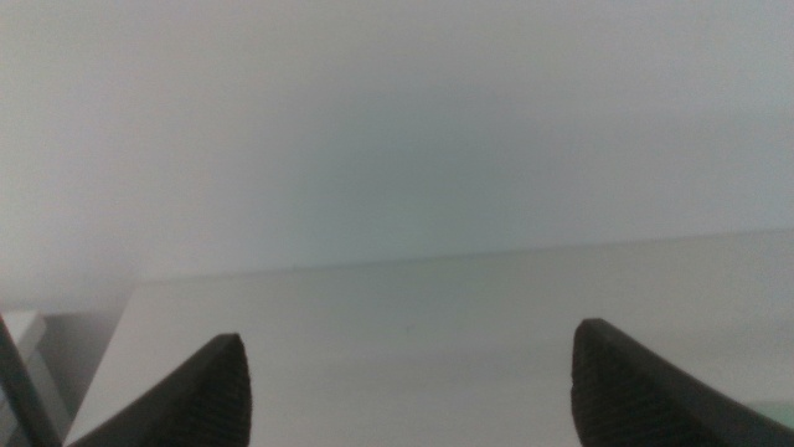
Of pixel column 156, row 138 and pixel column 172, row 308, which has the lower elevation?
pixel column 172, row 308

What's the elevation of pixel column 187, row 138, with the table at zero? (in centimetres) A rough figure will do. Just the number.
17

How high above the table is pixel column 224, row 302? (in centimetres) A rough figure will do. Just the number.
0

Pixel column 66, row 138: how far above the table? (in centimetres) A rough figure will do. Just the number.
18

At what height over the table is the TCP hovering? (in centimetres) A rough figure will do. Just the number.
29

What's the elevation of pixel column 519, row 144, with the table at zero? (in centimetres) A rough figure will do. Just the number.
15

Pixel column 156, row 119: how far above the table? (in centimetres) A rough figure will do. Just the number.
19

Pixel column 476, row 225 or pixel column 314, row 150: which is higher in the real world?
pixel column 314, row 150

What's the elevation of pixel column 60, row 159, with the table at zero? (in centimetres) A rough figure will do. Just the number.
15

